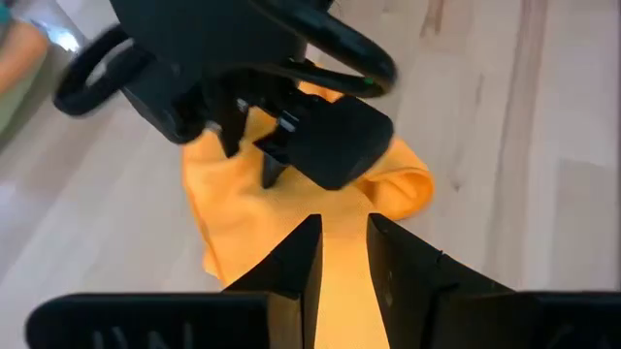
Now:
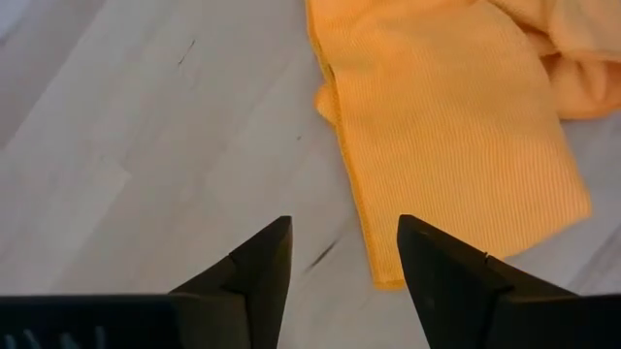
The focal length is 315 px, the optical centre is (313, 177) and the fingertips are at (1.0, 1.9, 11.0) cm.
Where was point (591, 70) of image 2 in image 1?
[399, 182]
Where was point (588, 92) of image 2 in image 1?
[405, 196]
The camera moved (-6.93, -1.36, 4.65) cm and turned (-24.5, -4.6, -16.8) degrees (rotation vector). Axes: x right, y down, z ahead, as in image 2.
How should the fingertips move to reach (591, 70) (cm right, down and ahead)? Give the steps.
Same point in image 1: (399, 182)
Lens distortion: small
Without the rotation = (399, 182) rotated by (24.5, 4.6, 16.8) degrees = (450, 72)
Disparity in x = 450 - 591 = -141 px
Pixels from centre = 450 - 313 = 137 px
Depth = (focal length * move right - pixels from centre * move ahead) / disparity = (315 * (-6.93) - 137 * 4.65) / (-141) = (-2182.95 - 637.05) / (-141) = -2820 / (-141) = 20.0 cm
Right of the camera ~ 17.9 cm
Down from the camera ~ -6.9 cm
Offset = (right, down, depth) - fingertips = (17.9, -6.9, 20.0) - (1.0, 1.9, 11.0) = (16.9, -8.8, 9.0) cm
If I closed now, would that point be between the fingertips? no
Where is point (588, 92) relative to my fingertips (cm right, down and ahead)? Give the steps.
Same point in image 1: (405, 196)
Lens distortion: small
Without the rotation = (405, 196) rotated by (24.5, 4.6, 16.8) degrees = (449, 90)
Disparity in x = 449 - 588 = -139 px
Pixels from centre = 449 - 313 = 136 px
Depth = (focal length * move right - pixels from centre * move ahead) / disparity = (315 * (-6.93) - 136 * 4.65) / (-139) = (-2182.95 - 632.4) / (-139) = -2815.35 / (-139) = 20.3 cm
Right of the camera ~ 18.0 cm
Down from the camera ~ -5.5 cm
Offset = (right, down, depth) - fingertips = (18.0, -5.5, 20.3) - (1.0, 1.9, 11.0) = (17.0, -7.4, 9.3) cm
If I closed now, would that point be between the fingertips? no
